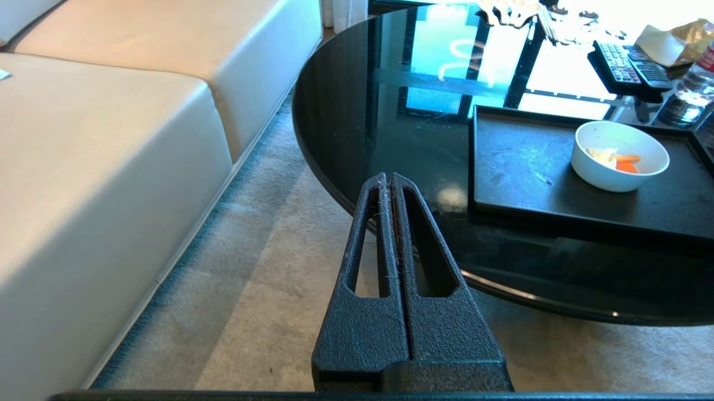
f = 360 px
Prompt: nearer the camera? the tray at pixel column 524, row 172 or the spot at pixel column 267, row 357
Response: the tray at pixel column 524, row 172

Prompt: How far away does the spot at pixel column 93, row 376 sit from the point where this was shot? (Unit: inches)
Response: 25.3 inches

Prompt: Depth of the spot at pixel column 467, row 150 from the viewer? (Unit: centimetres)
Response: 58.5 centimetres

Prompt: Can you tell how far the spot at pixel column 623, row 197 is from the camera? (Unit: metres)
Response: 0.507 metres

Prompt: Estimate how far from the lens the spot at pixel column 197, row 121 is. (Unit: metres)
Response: 0.799 metres

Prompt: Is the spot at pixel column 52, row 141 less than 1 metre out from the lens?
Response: yes

